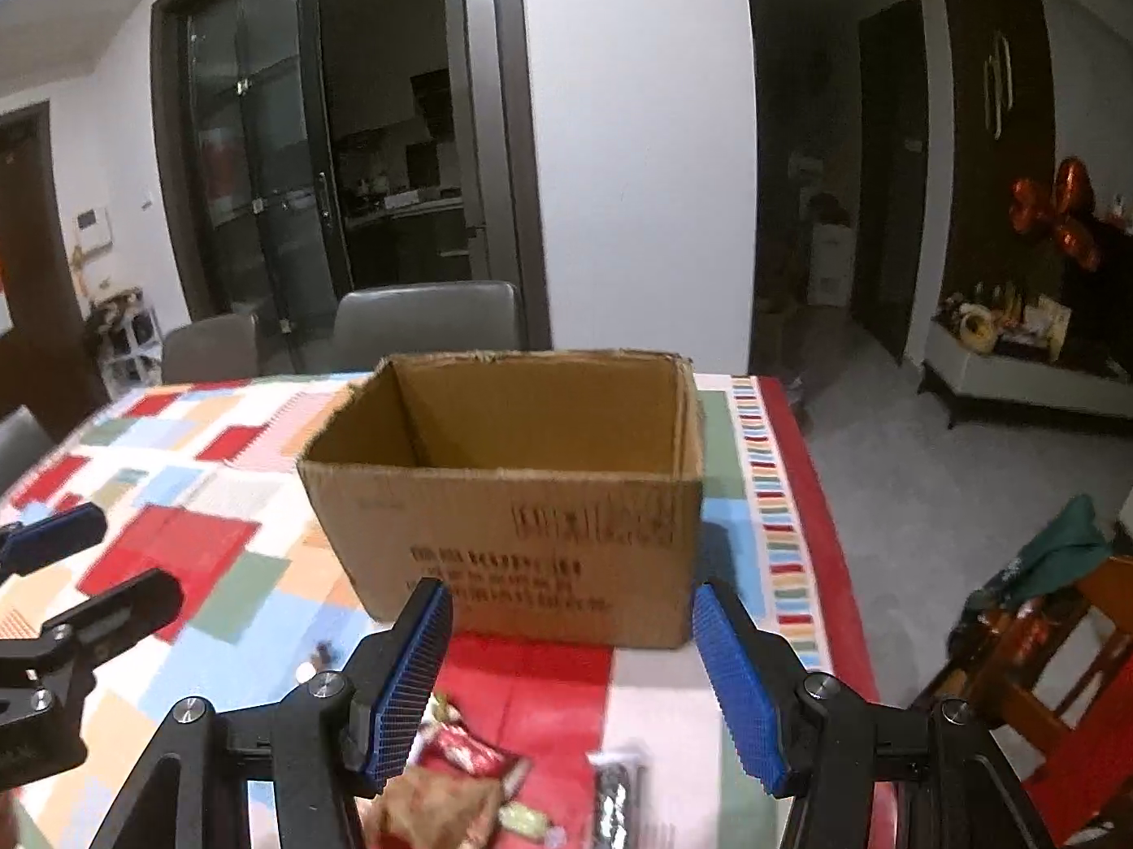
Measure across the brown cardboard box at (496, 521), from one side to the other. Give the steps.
Real span ≈ 20.0 cm
Edge pixels: (489, 632), (508, 353)
Span in pixels = √((508 - 489)² + (632 - 353)²) = 280 px
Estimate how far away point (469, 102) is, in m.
1.320
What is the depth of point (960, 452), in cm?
162.7
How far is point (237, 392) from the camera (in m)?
0.762
